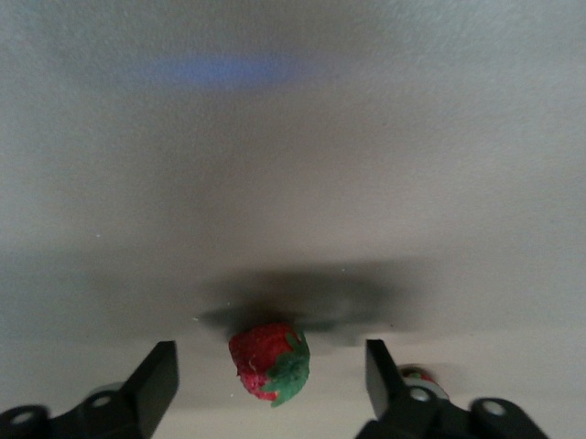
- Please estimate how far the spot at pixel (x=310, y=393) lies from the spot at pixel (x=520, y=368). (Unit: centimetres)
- 10.5 cm
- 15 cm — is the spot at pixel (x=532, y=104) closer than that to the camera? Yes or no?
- yes
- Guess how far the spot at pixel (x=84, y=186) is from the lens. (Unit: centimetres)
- 12.3 cm
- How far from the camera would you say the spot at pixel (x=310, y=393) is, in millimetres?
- 190 mm
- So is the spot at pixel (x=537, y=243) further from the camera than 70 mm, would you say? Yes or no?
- yes
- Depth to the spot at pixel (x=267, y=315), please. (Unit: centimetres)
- 15.6 cm
